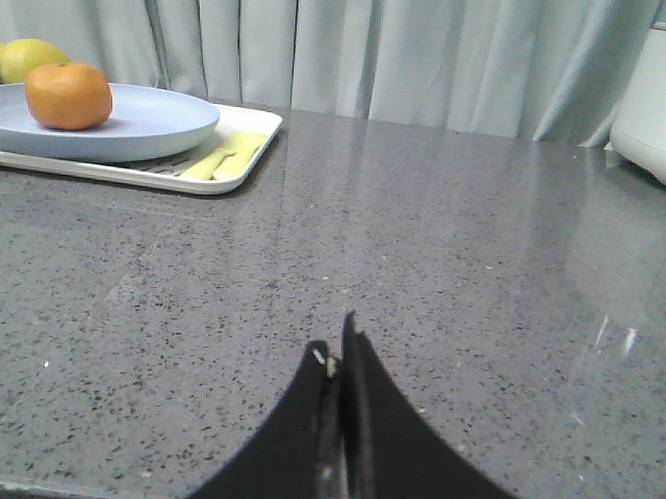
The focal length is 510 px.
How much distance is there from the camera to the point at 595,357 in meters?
0.28

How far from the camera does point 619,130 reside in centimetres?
62.9

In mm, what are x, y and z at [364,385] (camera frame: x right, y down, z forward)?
(6, 26, 90)

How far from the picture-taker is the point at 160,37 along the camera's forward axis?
0.71 m

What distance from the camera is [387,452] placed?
0.231 ft

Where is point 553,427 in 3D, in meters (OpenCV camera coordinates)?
(0.097, 0.083, 0.225)

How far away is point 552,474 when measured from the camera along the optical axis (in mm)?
202

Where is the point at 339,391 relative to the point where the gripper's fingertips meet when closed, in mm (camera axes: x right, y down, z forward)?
(-1, -4, -25)

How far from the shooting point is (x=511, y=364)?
0.858ft

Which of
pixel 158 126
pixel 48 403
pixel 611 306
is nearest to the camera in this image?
pixel 48 403

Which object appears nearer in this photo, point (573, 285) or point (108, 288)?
point (108, 288)

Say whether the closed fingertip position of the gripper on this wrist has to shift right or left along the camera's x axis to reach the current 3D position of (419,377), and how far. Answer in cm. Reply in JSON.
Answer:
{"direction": "right", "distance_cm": 4.0}

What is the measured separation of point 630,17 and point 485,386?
1.992 feet

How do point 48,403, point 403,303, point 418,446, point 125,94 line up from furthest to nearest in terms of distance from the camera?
point 125,94 → point 403,303 → point 48,403 → point 418,446

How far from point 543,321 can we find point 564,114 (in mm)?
497

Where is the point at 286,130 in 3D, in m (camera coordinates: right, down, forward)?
(-0.053, -0.131, 0.628)

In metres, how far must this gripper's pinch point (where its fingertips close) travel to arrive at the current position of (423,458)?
0.05

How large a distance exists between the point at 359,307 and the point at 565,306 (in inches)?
5.22

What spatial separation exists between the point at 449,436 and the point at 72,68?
1.459 feet

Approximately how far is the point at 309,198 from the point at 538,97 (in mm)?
435

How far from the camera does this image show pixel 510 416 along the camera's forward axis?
228 millimetres

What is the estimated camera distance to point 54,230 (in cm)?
33.0

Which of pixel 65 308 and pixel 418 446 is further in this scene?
pixel 65 308

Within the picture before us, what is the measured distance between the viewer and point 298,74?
0.72 meters

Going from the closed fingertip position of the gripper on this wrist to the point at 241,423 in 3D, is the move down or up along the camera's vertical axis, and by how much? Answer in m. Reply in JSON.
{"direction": "down", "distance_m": 0.043}

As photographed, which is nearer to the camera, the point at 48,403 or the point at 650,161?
the point at 48,403

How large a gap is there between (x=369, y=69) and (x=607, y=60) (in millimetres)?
308
